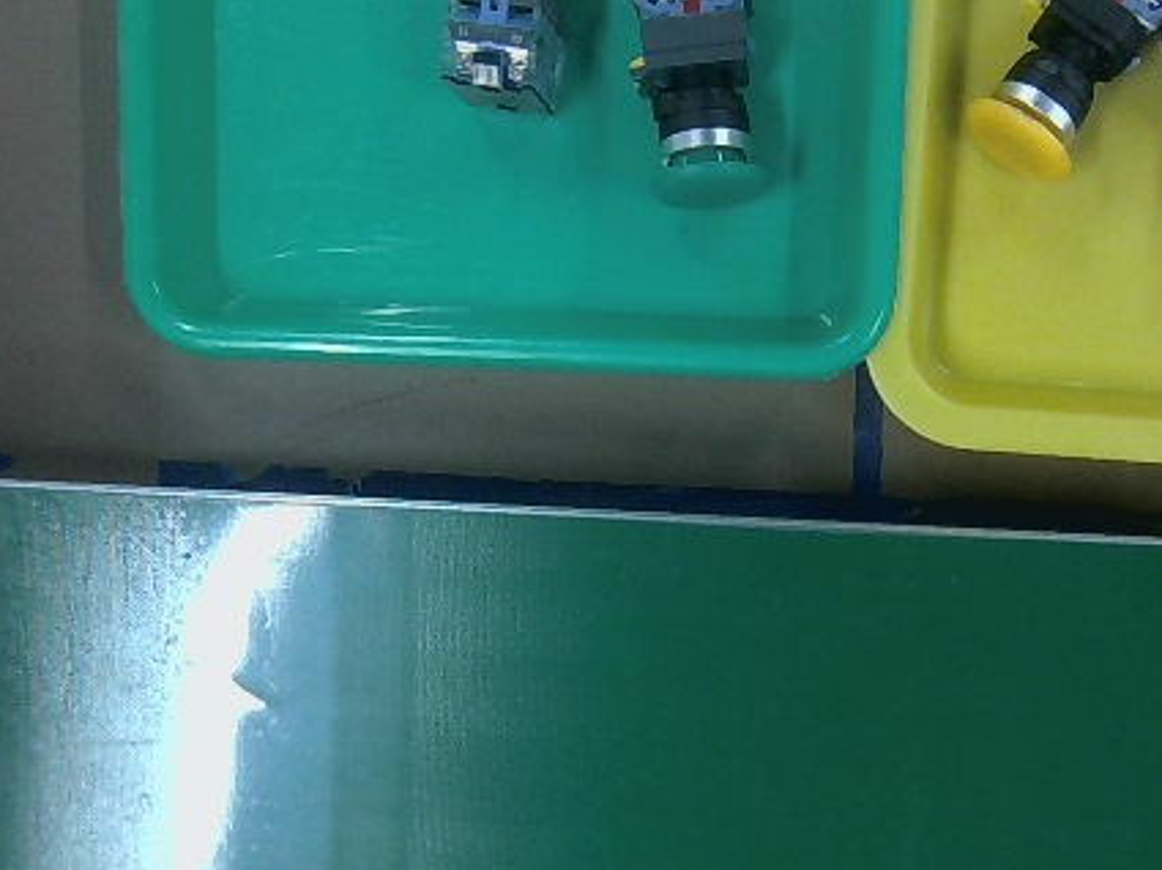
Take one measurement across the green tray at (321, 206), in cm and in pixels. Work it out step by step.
True size: about 24.7 cm
Opposite edges: (124, 154), (900, 154)
Size in pixels = 900 - 124 = 776 px
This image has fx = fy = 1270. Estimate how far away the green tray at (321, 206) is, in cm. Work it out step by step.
Distance from the camera = focal length * true size / size in pixels = 1270 * 24.7 / 776 = 40.4 cm
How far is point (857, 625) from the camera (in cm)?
38.0
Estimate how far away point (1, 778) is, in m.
0.387
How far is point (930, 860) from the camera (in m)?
0.389
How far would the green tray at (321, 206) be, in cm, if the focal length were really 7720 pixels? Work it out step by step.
Distance from the camera = focal length * true size / size in pixels = 7720 * 24.7 / 776 = 245.7 cm
